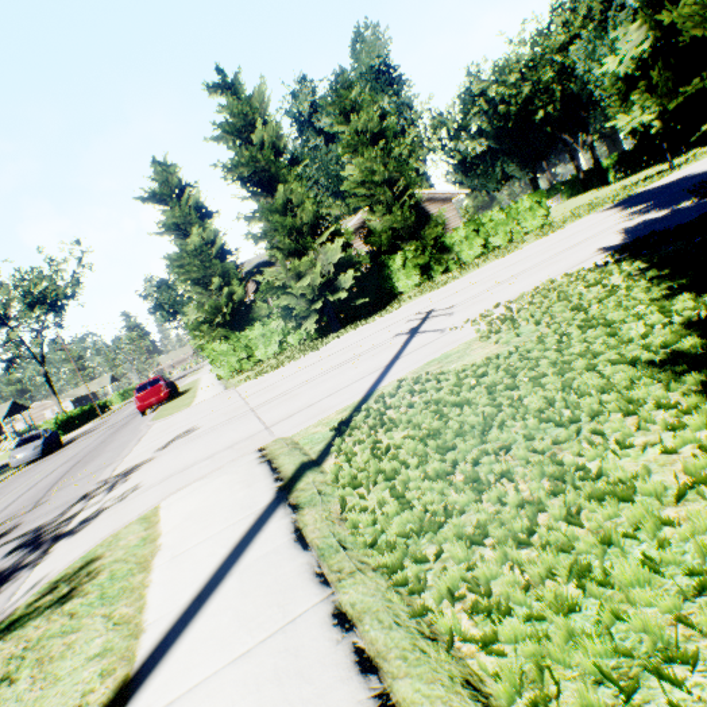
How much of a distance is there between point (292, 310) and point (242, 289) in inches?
239

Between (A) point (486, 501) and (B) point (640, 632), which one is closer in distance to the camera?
(B) point (640, 632)

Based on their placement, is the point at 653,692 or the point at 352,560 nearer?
the point at 653,692

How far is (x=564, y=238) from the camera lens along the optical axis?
15.8 metres

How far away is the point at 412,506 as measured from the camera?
302cm

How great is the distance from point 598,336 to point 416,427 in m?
2.13

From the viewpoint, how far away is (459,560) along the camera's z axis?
7.61 ft

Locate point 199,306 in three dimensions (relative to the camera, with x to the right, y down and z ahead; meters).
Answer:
(-8.26, -2.51, 22.47)

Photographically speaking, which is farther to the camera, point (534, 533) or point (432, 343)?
point (432, 343)

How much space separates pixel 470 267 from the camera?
69.4 ft

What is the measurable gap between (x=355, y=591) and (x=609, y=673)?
1.14m

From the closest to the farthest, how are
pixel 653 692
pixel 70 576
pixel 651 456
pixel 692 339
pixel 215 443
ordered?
pixel 653 692
pixel 651 456
pixel 692 339
pixel 70 576
pixel 215 443

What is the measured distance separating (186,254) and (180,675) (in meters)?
23.2

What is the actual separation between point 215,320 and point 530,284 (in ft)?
59.5

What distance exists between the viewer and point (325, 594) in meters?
2.37

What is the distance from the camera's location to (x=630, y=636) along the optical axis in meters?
1.63

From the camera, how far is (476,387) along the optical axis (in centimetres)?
461

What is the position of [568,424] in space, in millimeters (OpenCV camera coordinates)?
(1494, 488, 3122)

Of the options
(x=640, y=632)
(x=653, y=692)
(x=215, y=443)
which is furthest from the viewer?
(x=215, y=443)

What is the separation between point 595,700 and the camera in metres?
1.48

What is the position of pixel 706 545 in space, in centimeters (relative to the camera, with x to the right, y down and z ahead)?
(136, 74, 177)

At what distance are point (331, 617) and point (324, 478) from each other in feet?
6.11

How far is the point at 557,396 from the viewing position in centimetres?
360
